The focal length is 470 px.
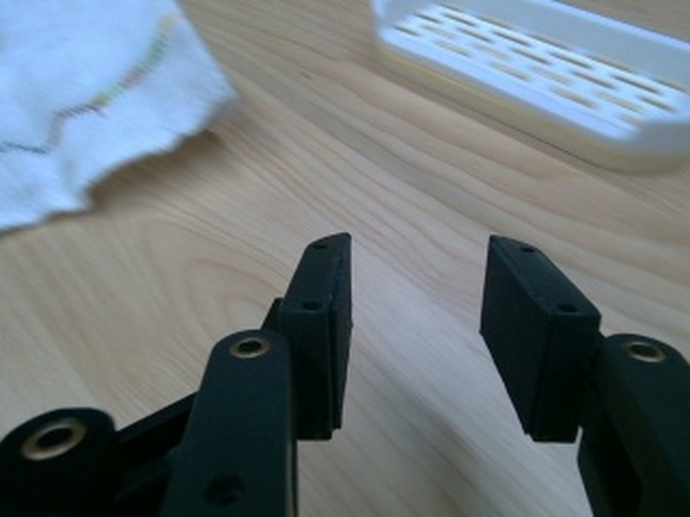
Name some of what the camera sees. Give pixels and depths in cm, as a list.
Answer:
- tray (559, 80): 19.9 cm

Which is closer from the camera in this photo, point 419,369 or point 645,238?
point 419,369

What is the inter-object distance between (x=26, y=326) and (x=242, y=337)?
12.4cm

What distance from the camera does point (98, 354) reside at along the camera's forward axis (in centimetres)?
15.0

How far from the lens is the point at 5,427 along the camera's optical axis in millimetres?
138

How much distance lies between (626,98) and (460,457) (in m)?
0.164

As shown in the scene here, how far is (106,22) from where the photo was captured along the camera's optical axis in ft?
0.642

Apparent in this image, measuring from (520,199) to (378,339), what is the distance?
0.080 meters

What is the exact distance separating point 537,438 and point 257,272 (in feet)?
0.363

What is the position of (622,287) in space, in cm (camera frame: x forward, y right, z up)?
(14.6, 9.0, -0.9)

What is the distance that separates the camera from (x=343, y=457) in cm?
12.3

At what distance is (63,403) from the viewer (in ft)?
0.463

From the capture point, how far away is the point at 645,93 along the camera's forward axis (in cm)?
18.9

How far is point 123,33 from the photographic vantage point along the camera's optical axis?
0.628 feet

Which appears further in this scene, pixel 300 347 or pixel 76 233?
pixel 76 233

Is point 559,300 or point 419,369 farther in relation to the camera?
point 419,369

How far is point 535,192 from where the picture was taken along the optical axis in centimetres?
17.5

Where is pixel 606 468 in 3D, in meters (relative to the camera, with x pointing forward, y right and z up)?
(0.063, 0.037, -0.030)
